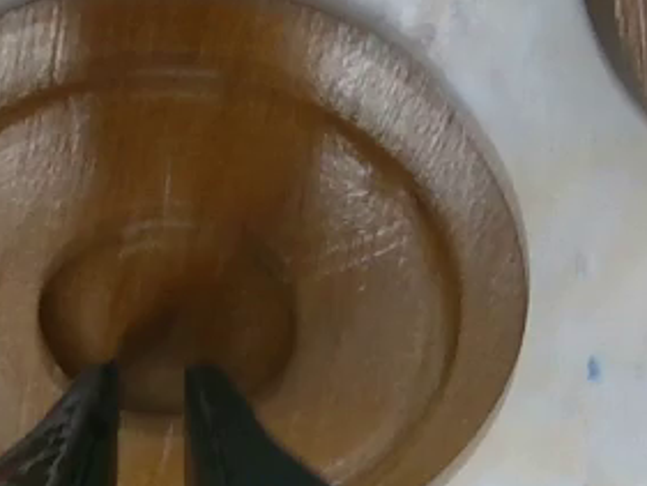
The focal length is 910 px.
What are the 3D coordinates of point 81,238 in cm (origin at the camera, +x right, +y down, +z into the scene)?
(-3.7, -0.1, 13.6)

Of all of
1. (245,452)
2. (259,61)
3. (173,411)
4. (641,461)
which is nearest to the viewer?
(245,452)

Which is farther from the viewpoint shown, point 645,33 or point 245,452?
point 645,33

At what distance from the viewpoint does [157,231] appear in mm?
137

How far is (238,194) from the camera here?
13.6 centimetres

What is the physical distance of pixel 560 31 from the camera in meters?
0.134

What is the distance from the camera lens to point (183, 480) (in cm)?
15.2

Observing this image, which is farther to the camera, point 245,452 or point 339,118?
point 339,118

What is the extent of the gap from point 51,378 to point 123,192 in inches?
1.41

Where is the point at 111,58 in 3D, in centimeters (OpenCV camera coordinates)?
(-2.9, -2.5, 12.1)

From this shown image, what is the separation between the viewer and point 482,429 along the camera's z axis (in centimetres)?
15.5

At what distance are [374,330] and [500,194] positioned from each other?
0.029 m

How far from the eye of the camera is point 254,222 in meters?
0.138

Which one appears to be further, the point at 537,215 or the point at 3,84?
the point at 537,215

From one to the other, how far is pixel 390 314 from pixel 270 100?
3.9 cm

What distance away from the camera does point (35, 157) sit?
128 millimetres

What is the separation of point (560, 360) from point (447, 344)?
0.090 ft

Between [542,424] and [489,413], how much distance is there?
0.88 inches

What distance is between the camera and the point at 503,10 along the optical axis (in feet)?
0.430

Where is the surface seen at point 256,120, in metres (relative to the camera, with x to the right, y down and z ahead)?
(-0.010, -0.018, 0.131)

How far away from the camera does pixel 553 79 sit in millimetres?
137

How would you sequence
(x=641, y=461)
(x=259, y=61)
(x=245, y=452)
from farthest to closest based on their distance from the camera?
(x=641, y=461), (x=259, y=61), (x=245, y=452)
